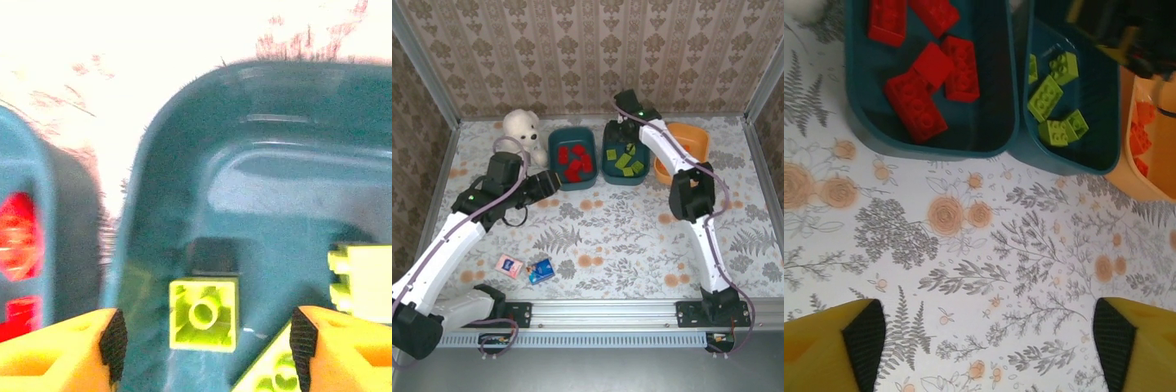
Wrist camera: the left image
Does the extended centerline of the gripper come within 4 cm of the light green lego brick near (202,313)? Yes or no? No
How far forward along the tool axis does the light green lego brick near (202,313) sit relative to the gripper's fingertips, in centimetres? 6.1 cm
